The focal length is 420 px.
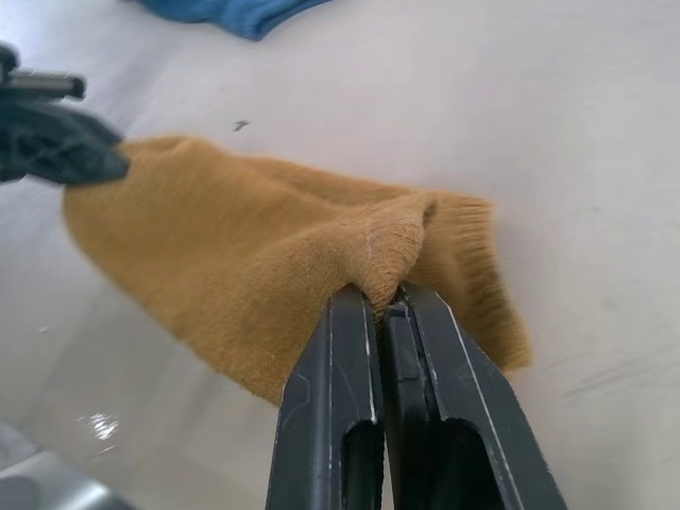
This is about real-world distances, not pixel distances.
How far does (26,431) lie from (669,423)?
0.237m

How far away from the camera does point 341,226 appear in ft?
0.353

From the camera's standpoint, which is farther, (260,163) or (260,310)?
(260,163)

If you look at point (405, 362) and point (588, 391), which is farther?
point (588, 391)

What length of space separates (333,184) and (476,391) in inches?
4.52

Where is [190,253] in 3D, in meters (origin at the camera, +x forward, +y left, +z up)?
(0.151, 0.051, 0.001)

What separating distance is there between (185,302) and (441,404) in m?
0.098

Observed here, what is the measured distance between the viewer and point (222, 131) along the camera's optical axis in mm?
234

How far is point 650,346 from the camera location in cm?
13.3

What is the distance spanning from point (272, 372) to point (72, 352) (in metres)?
0.133

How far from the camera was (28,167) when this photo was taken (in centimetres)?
17.2

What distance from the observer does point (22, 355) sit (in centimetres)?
19.5

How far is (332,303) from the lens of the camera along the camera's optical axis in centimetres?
7.8

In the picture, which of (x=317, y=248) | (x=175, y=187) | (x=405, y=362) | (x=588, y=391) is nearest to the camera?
(x=405, y=362)

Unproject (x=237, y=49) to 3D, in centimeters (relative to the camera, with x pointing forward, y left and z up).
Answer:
(27.0, 6.1, 13.4)

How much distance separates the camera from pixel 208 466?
152mm

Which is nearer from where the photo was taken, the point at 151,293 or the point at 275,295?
the point at 275,295

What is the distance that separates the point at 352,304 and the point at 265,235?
75 millimetres

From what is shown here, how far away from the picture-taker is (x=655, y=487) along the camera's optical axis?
0.116m

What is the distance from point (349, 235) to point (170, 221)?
85mm

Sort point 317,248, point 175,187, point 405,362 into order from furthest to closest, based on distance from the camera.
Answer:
point 175,187 > point 317,248 > point 405,362

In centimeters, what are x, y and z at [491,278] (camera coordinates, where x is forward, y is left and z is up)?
(12.1, -4.6, -0.6)

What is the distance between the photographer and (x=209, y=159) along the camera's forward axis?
0.545 ft
